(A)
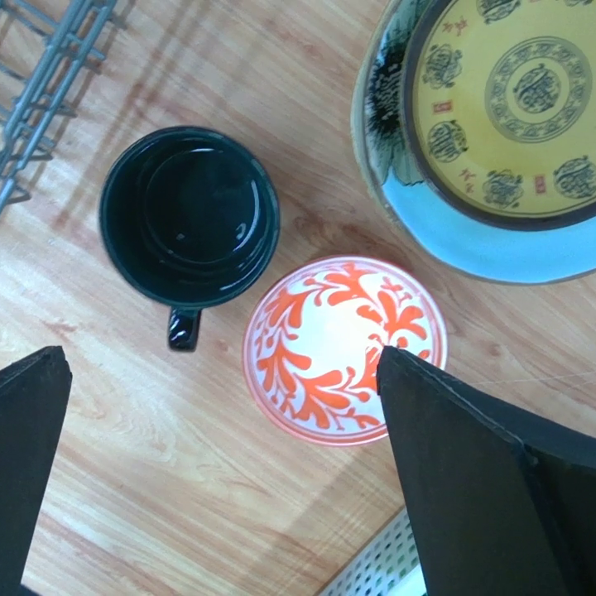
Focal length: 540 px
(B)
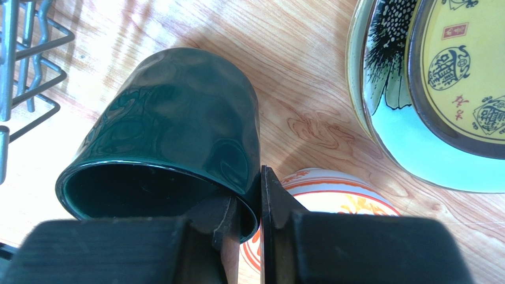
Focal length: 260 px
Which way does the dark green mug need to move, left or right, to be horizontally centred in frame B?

Right

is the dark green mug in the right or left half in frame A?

Left

